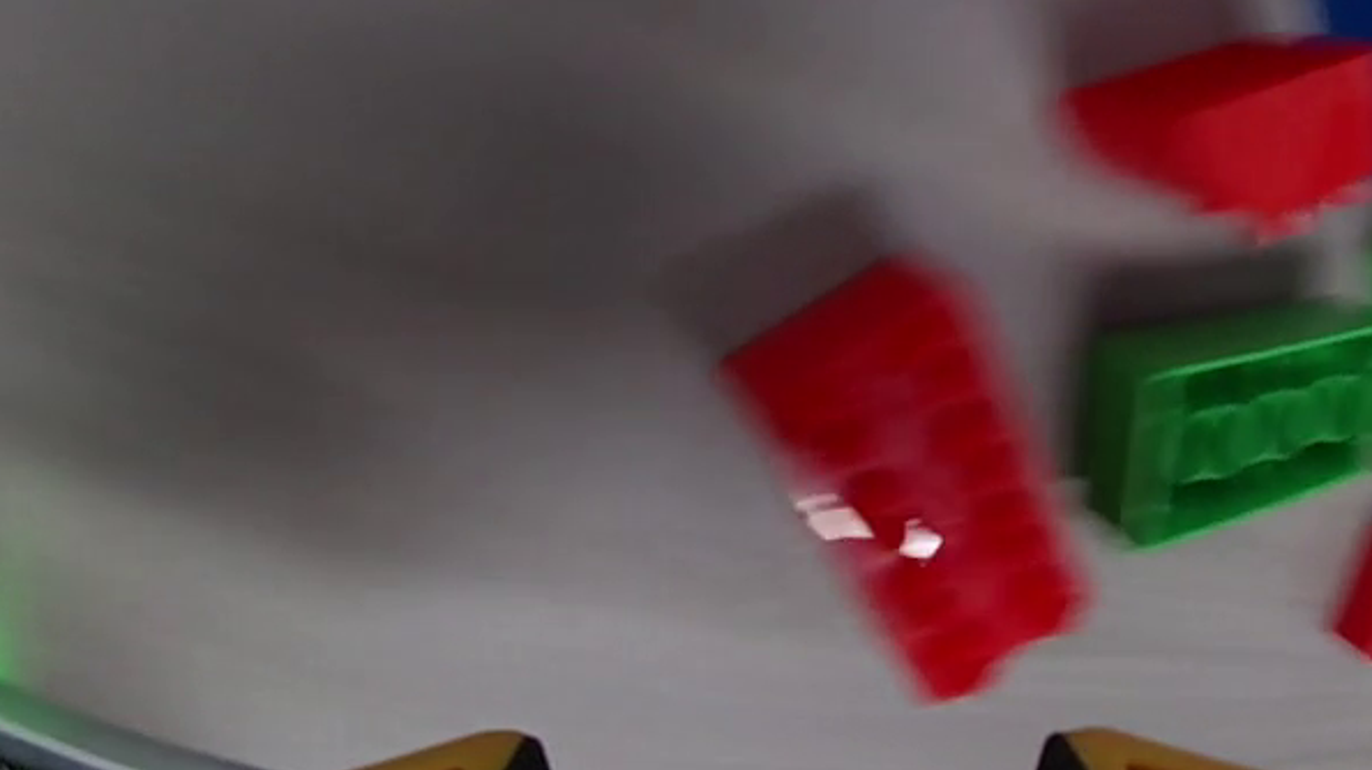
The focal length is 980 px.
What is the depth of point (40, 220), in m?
0.100
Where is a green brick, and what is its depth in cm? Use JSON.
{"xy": [1218, 420], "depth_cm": 14.5}
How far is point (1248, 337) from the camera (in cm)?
15.1
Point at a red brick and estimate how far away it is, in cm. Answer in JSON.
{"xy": [907, 473], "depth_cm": 12.7}
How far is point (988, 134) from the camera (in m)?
0.140
